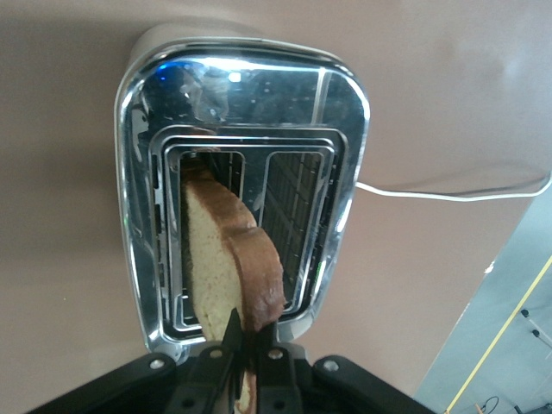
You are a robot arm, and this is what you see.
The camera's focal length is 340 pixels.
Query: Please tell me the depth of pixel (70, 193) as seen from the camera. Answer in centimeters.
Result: Around 35 cm
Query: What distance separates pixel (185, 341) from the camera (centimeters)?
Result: Around 26 cm
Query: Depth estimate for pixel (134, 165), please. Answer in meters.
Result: Around 0.18 m
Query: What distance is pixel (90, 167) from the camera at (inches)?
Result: Around 14 in
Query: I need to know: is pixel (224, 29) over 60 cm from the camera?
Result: No
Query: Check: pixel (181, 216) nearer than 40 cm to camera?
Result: Yes
